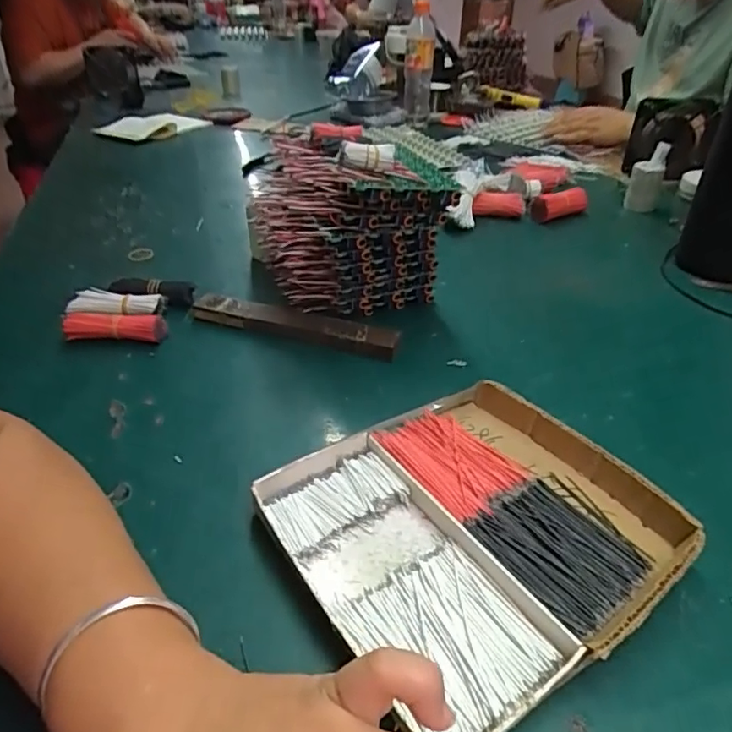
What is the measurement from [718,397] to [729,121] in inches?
11.76

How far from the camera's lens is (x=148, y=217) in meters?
0.74

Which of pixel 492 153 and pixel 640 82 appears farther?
pixel 640 82

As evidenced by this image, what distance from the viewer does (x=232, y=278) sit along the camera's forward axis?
0.64 metres

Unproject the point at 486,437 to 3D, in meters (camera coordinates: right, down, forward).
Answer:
(0.089, 0.053, 0.409)

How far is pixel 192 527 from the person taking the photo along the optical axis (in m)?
0.35

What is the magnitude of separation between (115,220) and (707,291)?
73.8 centimetres

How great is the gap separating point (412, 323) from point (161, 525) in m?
0.30

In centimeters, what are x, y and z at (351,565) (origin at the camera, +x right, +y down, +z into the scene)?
(-0.9, 11.7, 32.3)

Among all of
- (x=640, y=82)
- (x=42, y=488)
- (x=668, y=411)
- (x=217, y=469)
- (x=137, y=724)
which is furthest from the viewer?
(x=640, y=82)

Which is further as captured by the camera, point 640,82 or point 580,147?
point 640,82

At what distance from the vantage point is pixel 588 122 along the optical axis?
101.1 cm

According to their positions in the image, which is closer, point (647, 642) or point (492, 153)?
point (647, 642)

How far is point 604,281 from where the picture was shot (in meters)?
0.64

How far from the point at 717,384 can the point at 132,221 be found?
0.70 metres

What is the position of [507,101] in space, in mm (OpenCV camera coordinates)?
(353, -659, 1373)

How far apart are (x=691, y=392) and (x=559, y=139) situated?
28.48 inches

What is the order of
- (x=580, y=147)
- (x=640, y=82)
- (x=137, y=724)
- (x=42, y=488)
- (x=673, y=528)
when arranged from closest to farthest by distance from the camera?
(x=137, y=724) < (x=42, y=488) < (x=673, y=528) < (x=580, y=147) < (x=640, y=82)

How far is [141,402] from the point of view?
0.44 m

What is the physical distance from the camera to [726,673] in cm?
27.7

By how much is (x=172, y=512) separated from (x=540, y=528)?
0.762ft

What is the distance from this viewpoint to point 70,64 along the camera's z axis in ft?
5.16

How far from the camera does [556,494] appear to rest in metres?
0.36
